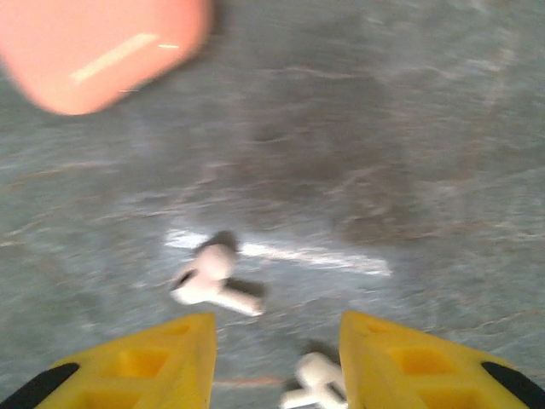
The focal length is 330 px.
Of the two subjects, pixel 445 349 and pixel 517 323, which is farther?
pixel 517 323

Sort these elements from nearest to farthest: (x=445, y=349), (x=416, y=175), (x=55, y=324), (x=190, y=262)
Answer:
(x=445, y=349)
(x=416, y=175)
(x=190, y=262)
(x=55, y=324)

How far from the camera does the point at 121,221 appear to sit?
0.413 feet

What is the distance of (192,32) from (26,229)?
0.11m

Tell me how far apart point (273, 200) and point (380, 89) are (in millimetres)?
47

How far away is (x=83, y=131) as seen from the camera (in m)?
0.11

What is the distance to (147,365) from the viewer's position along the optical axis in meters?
0.07

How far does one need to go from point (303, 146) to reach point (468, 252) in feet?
0.21

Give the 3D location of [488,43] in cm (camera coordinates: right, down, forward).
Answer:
(5.6, -4.2, 8.5)

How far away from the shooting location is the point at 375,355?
0.07 meters

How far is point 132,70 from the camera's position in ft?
0.29

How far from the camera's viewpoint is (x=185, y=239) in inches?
4.88

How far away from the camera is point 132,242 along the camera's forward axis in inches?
5.06

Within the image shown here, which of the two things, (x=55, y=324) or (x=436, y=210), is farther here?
(x=55, y=324)

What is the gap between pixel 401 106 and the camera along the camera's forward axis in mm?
94

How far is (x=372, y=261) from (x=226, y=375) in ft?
0.28

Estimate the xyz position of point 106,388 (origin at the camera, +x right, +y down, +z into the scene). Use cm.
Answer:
(-2.9, 3.2, 5.8)

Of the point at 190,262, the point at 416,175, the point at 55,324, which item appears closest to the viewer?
the point at 416,175

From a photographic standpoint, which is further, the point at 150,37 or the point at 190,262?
the point at 190,262

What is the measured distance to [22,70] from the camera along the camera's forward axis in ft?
0.30

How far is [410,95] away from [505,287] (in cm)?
7.2

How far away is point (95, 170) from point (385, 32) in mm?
105

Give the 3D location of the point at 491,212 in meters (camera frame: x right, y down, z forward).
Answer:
(0.068, 0.002, 0.101)
